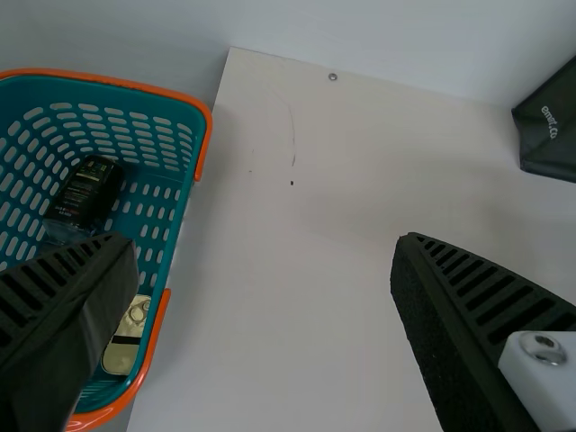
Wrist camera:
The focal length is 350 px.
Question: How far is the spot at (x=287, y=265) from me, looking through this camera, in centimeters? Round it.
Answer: 43

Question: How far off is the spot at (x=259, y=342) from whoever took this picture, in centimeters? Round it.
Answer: 39

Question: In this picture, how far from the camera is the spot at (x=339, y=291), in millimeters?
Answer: 429

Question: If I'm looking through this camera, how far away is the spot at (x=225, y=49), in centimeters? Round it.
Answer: 57

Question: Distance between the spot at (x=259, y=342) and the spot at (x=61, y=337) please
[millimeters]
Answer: 341

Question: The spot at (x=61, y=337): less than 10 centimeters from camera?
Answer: Yes

